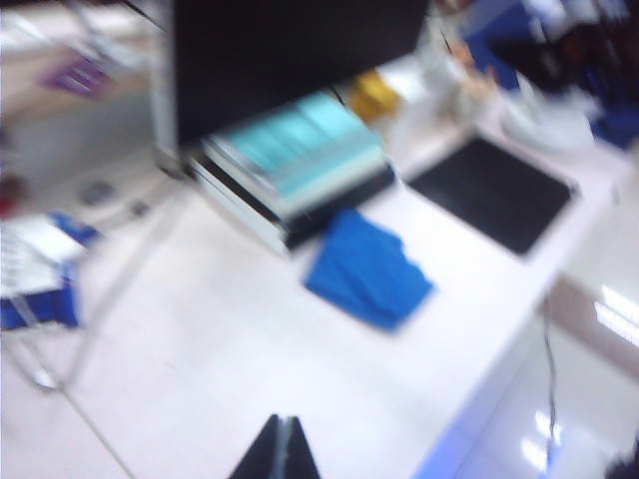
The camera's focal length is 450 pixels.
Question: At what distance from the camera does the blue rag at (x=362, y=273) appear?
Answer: 68.1 cm

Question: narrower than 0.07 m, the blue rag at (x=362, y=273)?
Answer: no

